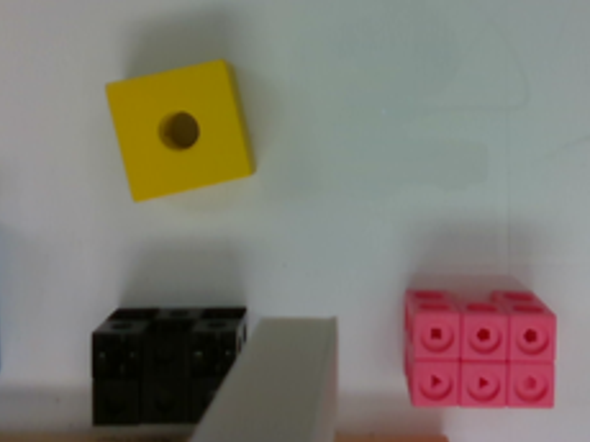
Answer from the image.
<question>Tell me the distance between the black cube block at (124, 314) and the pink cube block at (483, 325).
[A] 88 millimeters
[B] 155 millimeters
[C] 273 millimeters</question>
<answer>[B]</answer>
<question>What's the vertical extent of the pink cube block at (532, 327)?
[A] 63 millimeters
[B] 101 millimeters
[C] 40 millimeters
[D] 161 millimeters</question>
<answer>[C]</answer>
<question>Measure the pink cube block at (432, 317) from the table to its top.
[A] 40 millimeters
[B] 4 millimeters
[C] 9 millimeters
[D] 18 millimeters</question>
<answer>[A]</answer>
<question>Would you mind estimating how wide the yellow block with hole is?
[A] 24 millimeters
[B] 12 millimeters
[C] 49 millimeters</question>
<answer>[C]</answer>
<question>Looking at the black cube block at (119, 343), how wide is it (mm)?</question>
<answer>19 millimeters.</answer>
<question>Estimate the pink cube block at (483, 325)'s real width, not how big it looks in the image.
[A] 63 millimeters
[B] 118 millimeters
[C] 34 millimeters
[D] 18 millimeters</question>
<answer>[D]</answer>
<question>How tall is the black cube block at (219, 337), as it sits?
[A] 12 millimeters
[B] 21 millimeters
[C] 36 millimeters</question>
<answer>[C]</answer>
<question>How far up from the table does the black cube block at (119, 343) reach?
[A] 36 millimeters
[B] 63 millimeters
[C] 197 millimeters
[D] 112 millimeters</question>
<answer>[A]</answer>
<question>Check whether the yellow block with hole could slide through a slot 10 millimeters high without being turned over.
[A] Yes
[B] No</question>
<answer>[B]</answer>
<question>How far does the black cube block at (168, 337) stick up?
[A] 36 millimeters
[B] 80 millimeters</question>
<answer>[A]</answer>
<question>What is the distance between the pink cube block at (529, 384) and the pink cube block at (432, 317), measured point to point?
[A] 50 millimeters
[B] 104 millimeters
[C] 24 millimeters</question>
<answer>[A]</answer>
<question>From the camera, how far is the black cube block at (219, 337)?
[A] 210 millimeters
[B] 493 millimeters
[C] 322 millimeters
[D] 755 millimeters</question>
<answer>[C]</answer>
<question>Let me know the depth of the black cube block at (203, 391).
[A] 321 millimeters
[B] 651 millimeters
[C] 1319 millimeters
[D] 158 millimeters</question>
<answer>[A]</answer>
